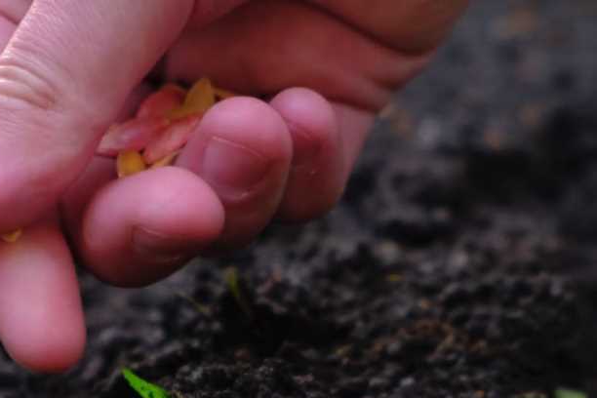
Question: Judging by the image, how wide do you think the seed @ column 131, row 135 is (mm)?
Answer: ~5 mm

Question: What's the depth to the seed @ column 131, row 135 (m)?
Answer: ~0.237 m

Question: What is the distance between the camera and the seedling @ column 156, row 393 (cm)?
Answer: ~22.6 cm

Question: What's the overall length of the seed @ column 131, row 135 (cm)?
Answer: ~1.2 cm

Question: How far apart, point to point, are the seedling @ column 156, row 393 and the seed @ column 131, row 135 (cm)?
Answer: ~4.3 cm

